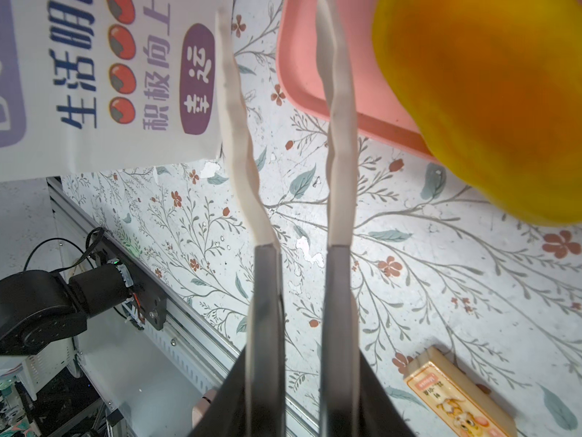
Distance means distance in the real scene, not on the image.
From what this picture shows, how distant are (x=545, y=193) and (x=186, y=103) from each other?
0.213 m

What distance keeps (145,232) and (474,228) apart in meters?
0.382

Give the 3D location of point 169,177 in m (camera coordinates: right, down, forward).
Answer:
(-0.142, -0.046, 0.293)

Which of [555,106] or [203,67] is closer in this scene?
[555,106]

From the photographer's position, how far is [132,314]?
17.78 inches

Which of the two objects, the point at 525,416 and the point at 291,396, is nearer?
the point at 525,416

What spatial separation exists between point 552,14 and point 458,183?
0.075 m

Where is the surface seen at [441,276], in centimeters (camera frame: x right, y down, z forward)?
(9.8, 3.5, 15.4)

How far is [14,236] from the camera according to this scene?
0.530m

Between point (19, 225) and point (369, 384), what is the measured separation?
74.1cm

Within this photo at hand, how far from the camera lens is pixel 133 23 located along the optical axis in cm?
13.9

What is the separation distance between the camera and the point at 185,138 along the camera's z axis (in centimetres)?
19.6

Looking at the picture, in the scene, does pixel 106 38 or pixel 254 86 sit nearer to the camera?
pixel 106 38

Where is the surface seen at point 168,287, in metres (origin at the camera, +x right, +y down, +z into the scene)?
(-0.173, 0.091, 0.356)

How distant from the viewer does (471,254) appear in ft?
0.465

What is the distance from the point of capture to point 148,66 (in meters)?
0.153

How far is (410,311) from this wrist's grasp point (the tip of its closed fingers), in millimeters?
112

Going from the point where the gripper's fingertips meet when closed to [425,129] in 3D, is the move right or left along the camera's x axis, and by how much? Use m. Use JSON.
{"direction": "right", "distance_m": 0.057}

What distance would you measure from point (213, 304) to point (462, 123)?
0.979 ft

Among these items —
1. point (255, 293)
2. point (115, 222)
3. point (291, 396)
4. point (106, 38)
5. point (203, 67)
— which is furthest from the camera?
point (115, 222)

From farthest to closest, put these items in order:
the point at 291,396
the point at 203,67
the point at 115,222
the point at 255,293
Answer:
the point at 115,222 → the point at 291,396 → the point at 203,67 → the point at 255,293

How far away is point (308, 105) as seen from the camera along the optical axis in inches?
6.48

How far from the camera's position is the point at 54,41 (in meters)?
0.118

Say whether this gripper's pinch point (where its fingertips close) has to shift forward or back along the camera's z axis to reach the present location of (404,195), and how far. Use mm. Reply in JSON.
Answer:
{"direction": "forward", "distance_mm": 59}

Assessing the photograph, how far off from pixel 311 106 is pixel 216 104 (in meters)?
0.092

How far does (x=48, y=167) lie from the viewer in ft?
0.455

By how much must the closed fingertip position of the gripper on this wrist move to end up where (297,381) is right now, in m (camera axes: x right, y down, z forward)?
(0.004, 0.108, 0.159)
